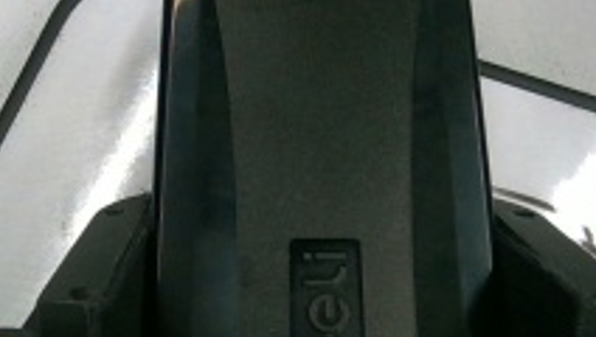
Which of pixel (x=77, y=175) or the black eraser block at (x=316, y=245) is the shorter distance from the camera?
(A) pixel (x=77, y=175)
(B) the black eraser block at (x=316, y=245)
(B) the black eraser block at (x=316, y=245)
camera to pixel (x=279, y=259) distance pls
(A) 7.9 centimeters
(B) 11.2 centimeters
(C) 15.9 centimeters
(A) 7.9 centimeters
Report the depth value at pixel (x=21, y=293).
(A) 17.2 centimeters
(B) 11.5 centimeters
(C) 25.7 centimeters
(B) 11.5 centimeters
Tell me the distance between the camera and pixel (x=428, y=35).
(A) 33.2 centimeters
(B) 17.4 centimeters
(C) 9.1 centimeters
(C) 9.1 centimeters
In this picture, how far from the camera is pixel (x=456, y=77)?
(A) 29.0 centimeters
(B) 16.1 centimeters
(C) 8.9 centimeters
(C) 8.9 centimeters
Tell me the distance from the viewpoint to pixel (x=144, y=313).
(A) 7.7 centimeters
(B) 4.3 centimeters
(A) 7.7 centimeters
Please report the distance between the lens and pixel (x=372, y=254).
(A) 8.0 centimeters
(B) 1.7 centimeters
(C) 3.7 centimeters
(D) 17.6 centimeters
(A) 8.0 centimeters
